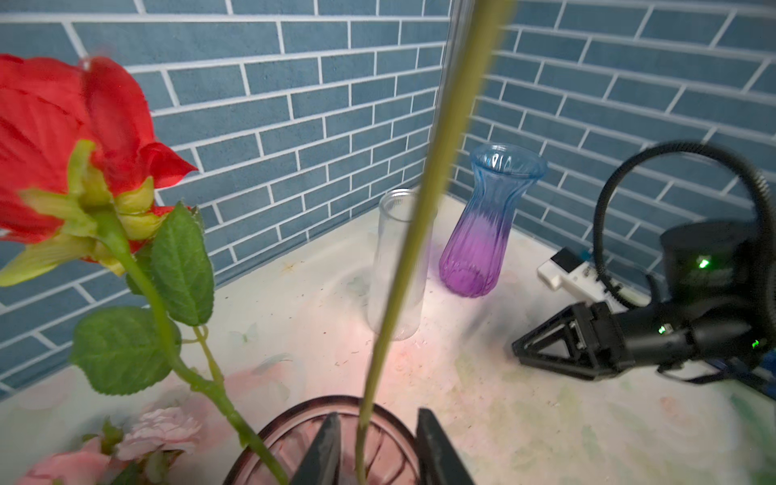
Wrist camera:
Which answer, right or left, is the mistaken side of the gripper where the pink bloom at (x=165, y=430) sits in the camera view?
Right.
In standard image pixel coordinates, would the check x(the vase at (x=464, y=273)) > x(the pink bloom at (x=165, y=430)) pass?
Yes.
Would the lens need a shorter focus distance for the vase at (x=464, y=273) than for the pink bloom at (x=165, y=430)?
No.
